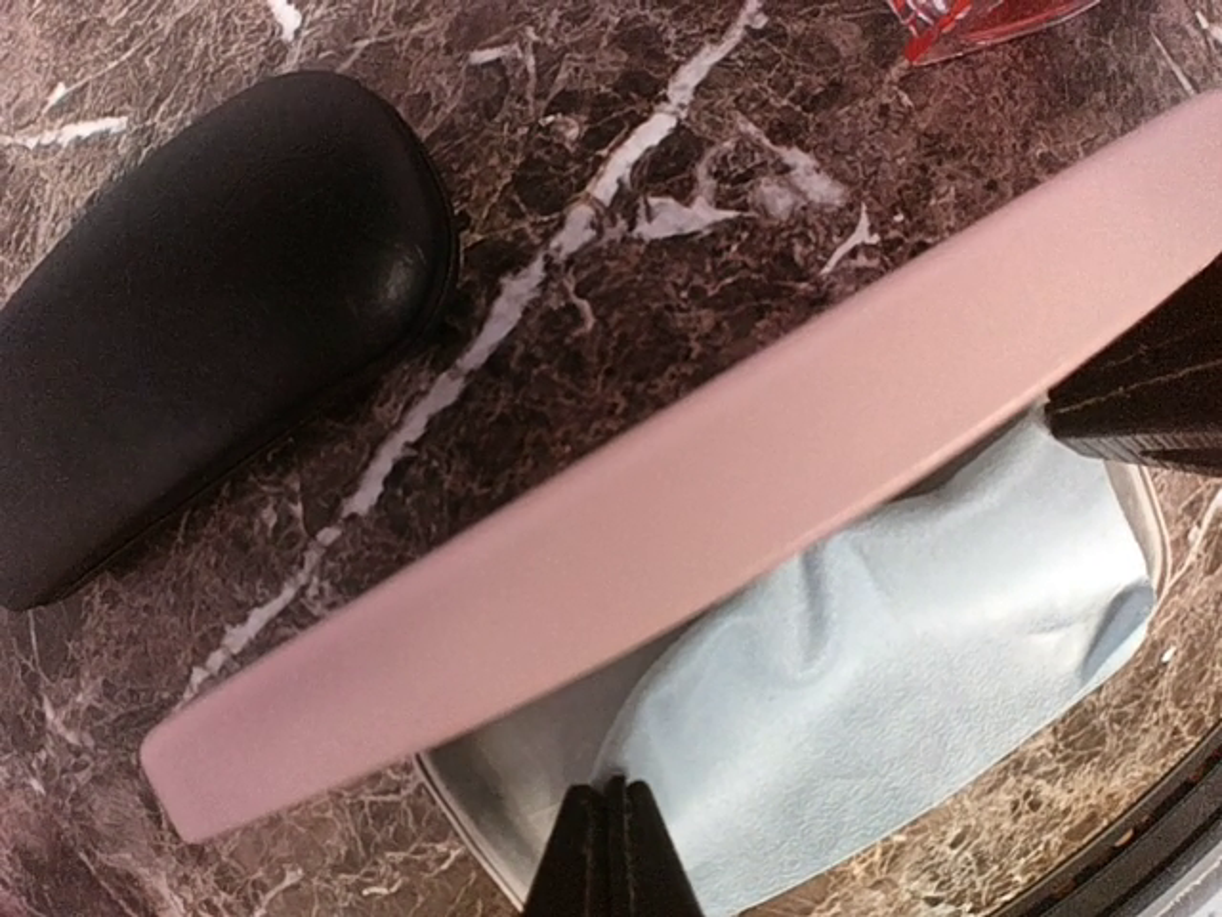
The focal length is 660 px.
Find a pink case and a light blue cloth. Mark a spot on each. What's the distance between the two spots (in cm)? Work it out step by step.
Pink case: pixel (846, 411), depth ≈ 4.6 cm
Light blue cloth: pixel (884, 667), depth ≈ 12.2 cm
Offset across the image ≈ 6.2 cm
Depth offset = 12.2 - 4.6 = 7.6 cm
Total distance = sqrt(offset across the image^2 + depth offset^2) = sqrt(6.2^2 + 7.6^2) = 9.8 cm
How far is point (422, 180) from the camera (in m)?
0.100
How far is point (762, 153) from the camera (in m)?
0.120
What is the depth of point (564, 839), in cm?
7.4
